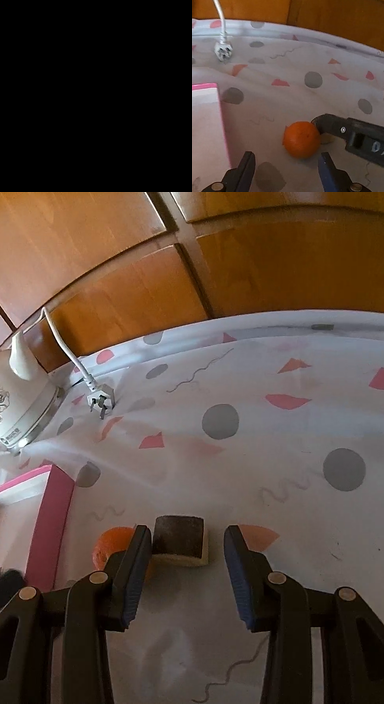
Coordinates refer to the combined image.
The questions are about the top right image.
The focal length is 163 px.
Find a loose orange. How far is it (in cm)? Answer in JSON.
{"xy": [300, 139], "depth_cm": 15.6}
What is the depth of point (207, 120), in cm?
17.5
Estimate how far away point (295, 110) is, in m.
0.213
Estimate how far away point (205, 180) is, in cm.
13.3
